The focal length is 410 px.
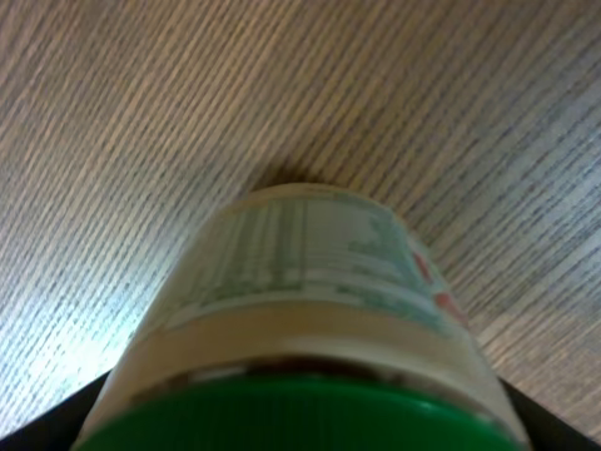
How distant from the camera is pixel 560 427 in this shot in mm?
61

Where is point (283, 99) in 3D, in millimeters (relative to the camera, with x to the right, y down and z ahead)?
(-4, -33, 106)

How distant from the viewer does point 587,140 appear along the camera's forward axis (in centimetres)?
10.0

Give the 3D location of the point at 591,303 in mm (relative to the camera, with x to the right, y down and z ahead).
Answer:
(80, 22, 110)

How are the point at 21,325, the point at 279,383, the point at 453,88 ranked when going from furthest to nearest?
the point at 21,325
the point at 453,88
the point at 279,383

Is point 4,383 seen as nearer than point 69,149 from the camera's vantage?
No

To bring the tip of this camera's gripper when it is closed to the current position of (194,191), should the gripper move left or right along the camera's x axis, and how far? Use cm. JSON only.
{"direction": "left", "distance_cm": 3.0}

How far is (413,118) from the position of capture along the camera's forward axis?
10.3 centimetres

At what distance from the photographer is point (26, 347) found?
5.26 inches

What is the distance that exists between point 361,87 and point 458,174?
3.4 centimetres

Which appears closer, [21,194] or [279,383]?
[279,383]

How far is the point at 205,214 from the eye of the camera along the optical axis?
0.378 feet

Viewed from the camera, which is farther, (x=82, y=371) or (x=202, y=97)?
(x=82, y=371)

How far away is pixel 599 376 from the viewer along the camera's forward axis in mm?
116

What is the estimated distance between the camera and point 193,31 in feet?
0.341

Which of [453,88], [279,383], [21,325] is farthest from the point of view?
[21,325]

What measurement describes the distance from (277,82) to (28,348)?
0.118m

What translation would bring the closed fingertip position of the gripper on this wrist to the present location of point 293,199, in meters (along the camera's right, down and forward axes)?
(-0.002, -0.041, 0.004)

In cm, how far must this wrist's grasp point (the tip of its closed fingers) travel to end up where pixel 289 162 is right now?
5.4

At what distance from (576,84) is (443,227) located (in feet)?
0.153

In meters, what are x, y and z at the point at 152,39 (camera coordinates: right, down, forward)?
(-0.039, -0.049, 0.105)

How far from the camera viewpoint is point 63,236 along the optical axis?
12.2 cm

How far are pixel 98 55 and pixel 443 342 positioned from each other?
0.109 m

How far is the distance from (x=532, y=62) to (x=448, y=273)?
2.25 inches

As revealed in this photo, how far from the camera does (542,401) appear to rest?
0.391 ft

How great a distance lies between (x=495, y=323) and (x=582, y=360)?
0.091 ft

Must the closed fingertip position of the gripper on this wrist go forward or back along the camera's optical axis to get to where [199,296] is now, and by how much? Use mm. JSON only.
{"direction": "back", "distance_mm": 24}
